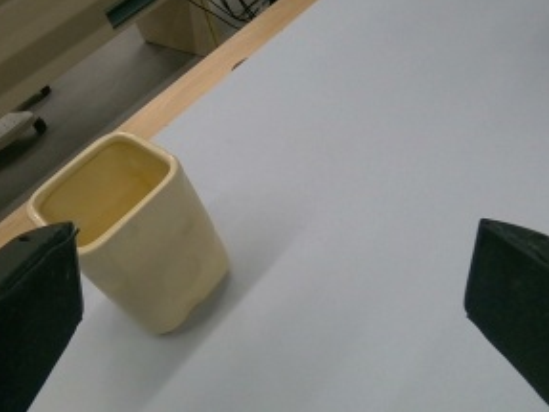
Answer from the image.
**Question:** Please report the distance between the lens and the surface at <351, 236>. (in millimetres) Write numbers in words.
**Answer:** three hundred seven millimetres

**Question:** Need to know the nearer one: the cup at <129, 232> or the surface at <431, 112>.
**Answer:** the cup at <129, 232>

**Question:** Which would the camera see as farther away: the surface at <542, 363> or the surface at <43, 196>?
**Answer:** the surface at <43, 196>

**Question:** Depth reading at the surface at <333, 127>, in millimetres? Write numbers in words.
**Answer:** three hundred eighty-eight millimetres

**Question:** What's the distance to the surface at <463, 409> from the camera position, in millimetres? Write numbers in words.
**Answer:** two hundred twenty-three millimetres

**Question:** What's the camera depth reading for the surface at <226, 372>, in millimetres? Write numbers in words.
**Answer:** two hundred fifty-nine millimetres

